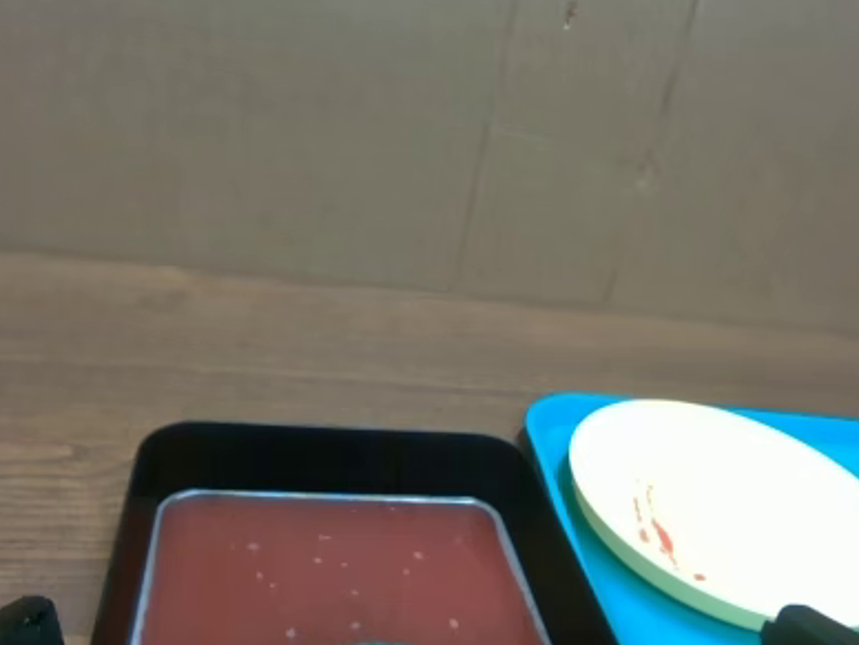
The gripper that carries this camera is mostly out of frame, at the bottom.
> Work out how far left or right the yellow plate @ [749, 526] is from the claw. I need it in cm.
19.2 centimeters right.
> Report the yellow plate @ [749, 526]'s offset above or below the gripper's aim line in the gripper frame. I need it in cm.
18.0 centimeters down.
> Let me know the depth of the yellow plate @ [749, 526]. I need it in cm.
40.8 centimeters.
